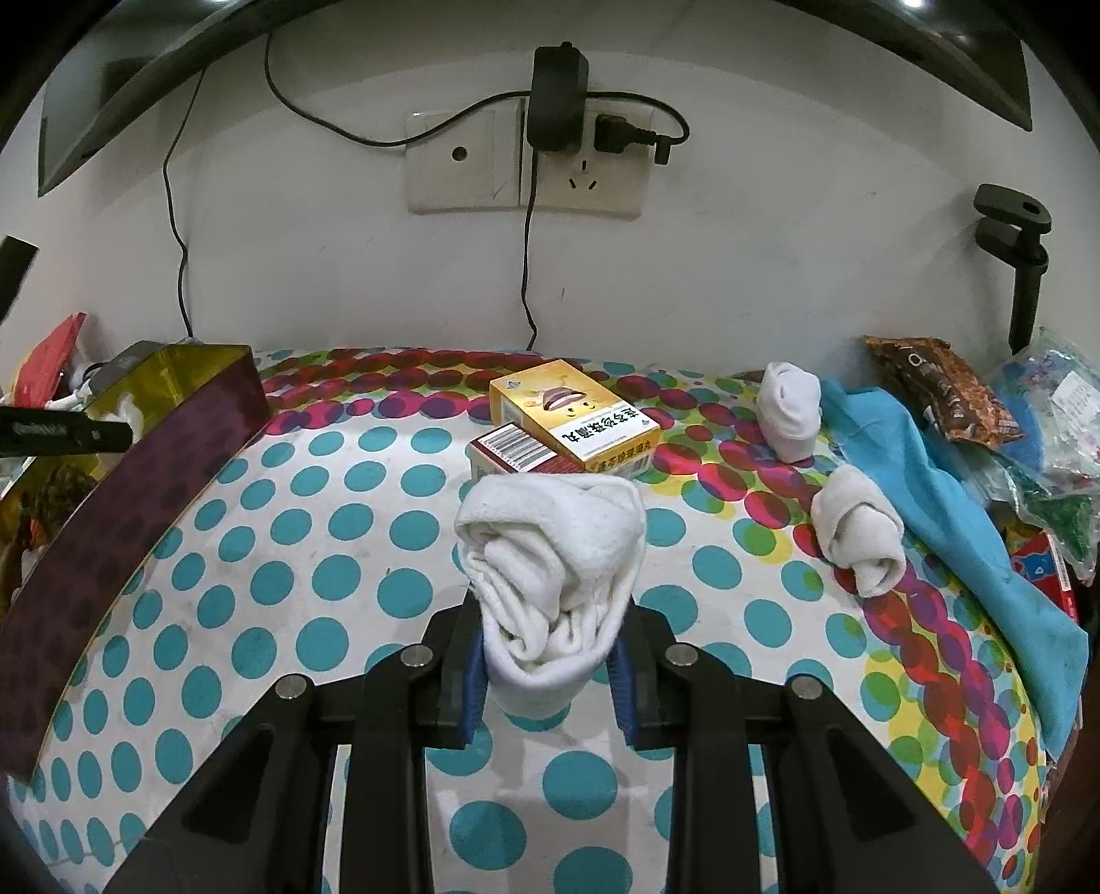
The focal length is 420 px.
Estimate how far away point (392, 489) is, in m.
0.209
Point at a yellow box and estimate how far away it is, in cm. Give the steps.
Location: (551, 401)
Edge pixels: (501, 377), (652, 455)
Size in the image = √((652 − 501)² + (455 − 377)²) = 170 px
Real size ≈ 9.5 cm
Distance from the camera = focal length × real size ÷ size in the image = 420 × 9.5 ÷ 170 = 23.5 cm
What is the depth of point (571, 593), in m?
0.090
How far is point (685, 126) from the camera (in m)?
0.203
